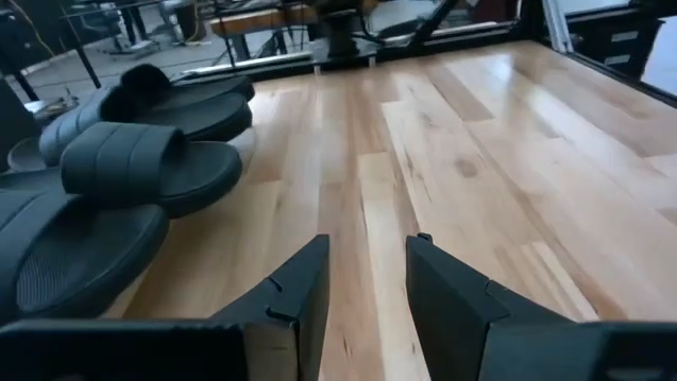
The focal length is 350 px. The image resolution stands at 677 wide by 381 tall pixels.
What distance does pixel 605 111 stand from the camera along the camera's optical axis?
40.8 centimetres

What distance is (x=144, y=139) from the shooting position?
11.32 inches

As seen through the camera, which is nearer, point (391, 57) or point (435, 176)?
point (435, 176)

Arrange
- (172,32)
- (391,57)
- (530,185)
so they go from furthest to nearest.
(172,32) → (391,57) → (530,185)

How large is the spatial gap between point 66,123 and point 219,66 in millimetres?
511

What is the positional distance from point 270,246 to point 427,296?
243mm

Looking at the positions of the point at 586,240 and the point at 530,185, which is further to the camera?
the point at 530,185

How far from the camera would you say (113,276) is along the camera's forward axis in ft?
0.709

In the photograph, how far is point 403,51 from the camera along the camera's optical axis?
68.6 cm

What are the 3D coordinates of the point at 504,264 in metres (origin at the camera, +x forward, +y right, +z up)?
(0.257, 0.125, -0.056)

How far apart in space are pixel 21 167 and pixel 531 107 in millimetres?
586

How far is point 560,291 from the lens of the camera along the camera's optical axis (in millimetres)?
232

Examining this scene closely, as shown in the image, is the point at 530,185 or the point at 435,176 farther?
the point at 435,176

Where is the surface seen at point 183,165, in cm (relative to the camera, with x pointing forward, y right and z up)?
(30.2, -13.6, 2.2)

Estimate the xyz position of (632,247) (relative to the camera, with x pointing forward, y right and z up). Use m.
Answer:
(0.250, 0.218, -0.043)

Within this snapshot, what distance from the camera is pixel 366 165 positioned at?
0.395 metres

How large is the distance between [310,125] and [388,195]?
0.209 m

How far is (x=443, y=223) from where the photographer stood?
302mm

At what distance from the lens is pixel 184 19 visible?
17.743 ft

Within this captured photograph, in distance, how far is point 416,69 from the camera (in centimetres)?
63.3

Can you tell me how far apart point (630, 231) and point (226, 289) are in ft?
1.052

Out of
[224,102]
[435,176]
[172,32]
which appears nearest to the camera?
[435,176]

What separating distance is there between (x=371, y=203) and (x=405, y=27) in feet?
1.565
